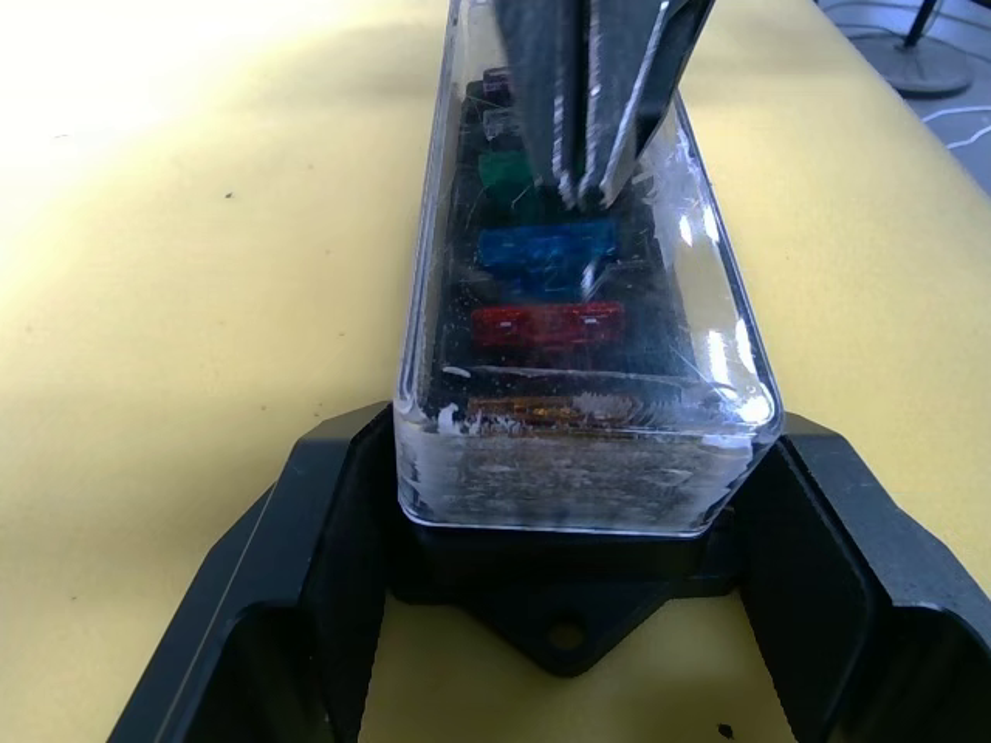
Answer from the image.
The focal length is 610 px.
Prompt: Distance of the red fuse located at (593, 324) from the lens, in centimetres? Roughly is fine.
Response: roughly 7 centimetres

